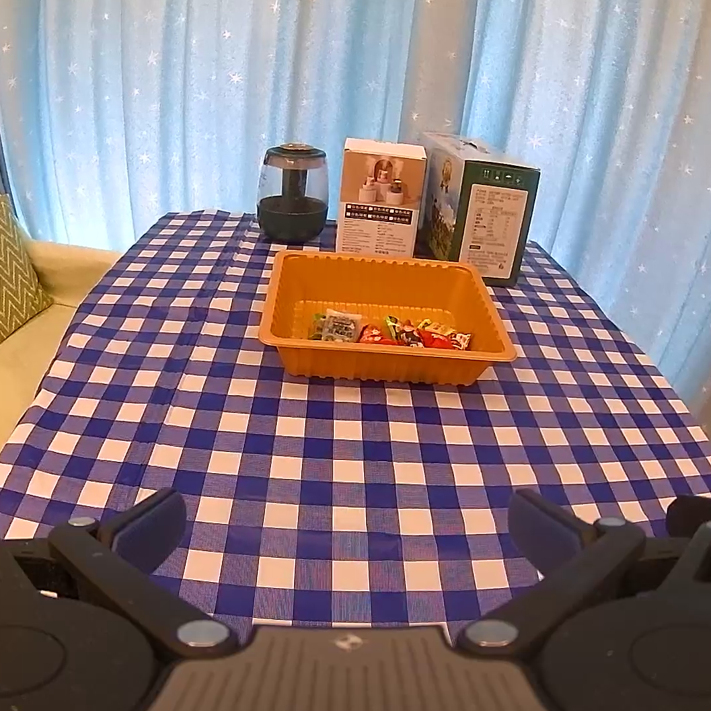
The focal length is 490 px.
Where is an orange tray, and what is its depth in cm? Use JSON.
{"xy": [417, 289], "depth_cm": 67.0}
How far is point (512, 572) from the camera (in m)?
0.36
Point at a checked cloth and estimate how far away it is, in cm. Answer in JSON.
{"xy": [340, 501], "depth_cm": 41.5}
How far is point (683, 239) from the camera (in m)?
0.91
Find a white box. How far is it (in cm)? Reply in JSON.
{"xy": [380, 191], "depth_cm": 76.5}
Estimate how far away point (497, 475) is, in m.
0.45
